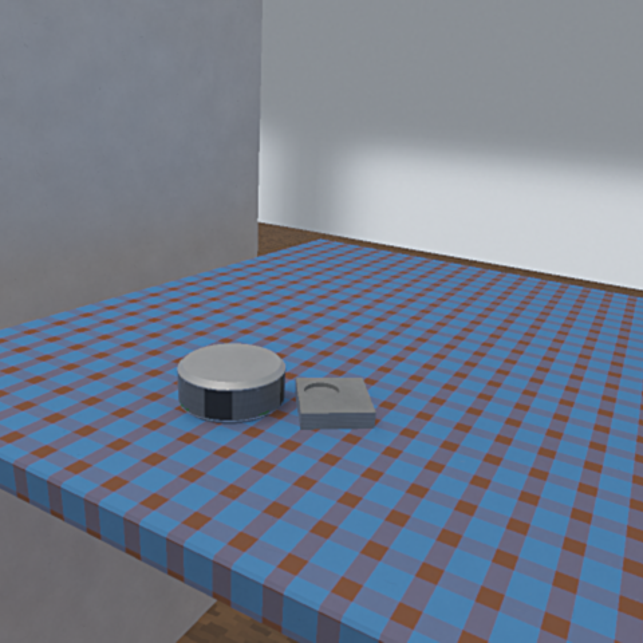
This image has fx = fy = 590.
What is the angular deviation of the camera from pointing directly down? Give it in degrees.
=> 70
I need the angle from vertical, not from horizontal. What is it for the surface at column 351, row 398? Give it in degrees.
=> 90
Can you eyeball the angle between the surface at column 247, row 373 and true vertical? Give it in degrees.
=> 90
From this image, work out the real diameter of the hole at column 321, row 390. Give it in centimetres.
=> 3
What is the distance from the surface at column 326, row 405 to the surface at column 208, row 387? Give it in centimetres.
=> 9
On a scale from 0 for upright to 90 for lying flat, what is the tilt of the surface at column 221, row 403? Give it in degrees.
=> 0
